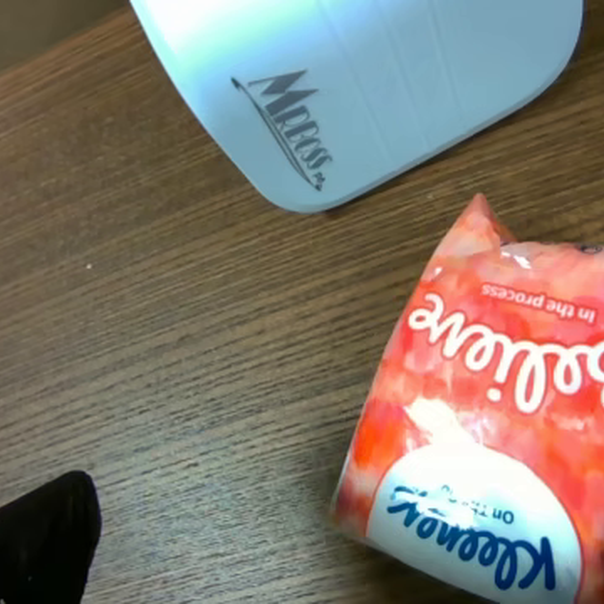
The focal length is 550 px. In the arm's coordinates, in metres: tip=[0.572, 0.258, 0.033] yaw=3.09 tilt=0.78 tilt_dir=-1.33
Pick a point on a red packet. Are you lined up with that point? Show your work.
Red packet: pixel (536, 359)
Going straight down, the gripper lands at: (361, 499)
Offset right in the image: about 0.031 m
Offset up in the image: about 0.023 m
Image right, in the arm's axes = (cos(yaw), sin(yaw)) = (cos(3.09), sin(3.09)) = (-0.999, 0.052)
Image up, in the arm's axes = (-sin(yaw), cos(yaw)) = (-0.052, -0.999)
Move = offset right * image right + offset up * image up = 0.031 * (-0.999, 0.052) + 0.023 * (-0.052, -0.999) = (-0.032, -0.021) m
Goal = tip + move = (0.572, 0.258) + (-0.032, -0.021) = (0.540, 0.237) m
Distance to move = sqrt((-0.032)^2 + (-0.021)^2) = 0.038 m
Lined up (within 0.02 m)? 0.038 >= 0.02, so no
